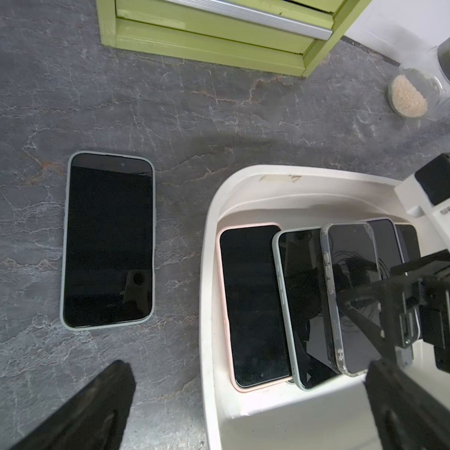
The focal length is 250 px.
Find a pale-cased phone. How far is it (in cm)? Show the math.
Position in the image: (108, 237)
Edge pixels: (107, 327), (109, 153)
Apparent size = √((109 - 107)² + (327 - 153)²) = 174 px
Real size ≈ 15.1 cm
Distance = focal length × real size / apparent size = 250 × 15.1 / 174 = 21.7 cm
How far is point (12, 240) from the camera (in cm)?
20.9
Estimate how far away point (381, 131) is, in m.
0.44
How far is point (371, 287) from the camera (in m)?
0.21
